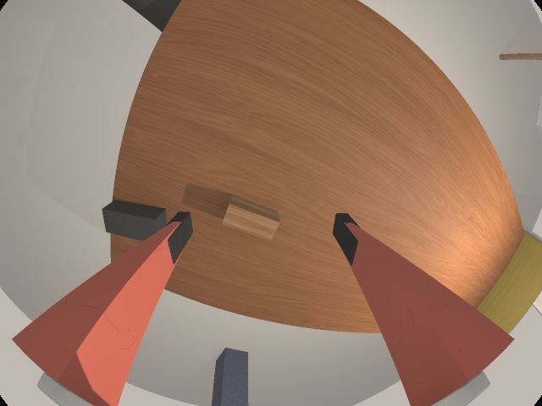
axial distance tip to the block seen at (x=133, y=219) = 8.0 cm.
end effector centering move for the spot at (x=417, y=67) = Right by 20.7 cm, then up by 16.4 cm.
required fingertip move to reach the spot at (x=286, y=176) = Right by 2.7 cm, then up by 0.3 cm, then forward by 11.7 cm.
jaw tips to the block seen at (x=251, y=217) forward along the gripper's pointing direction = 8.7 cm.
